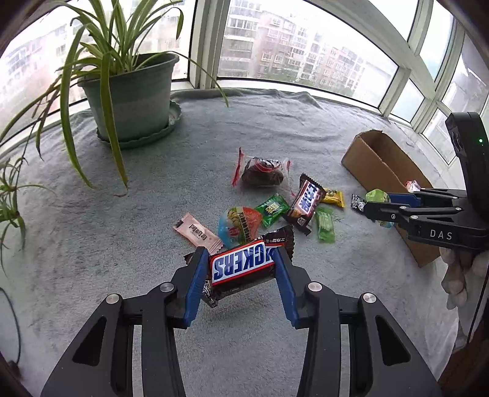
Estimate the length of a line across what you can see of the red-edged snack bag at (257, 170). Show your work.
Real size ≈ 6.4 cm
Edges: (236, 166), (288, 178)
Size in pixels = sqrt((288 - 236)^2 + (178 - 166)^2) = 53 px
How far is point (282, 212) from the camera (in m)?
0.207
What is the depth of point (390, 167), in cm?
32.9
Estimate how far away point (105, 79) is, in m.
0.105
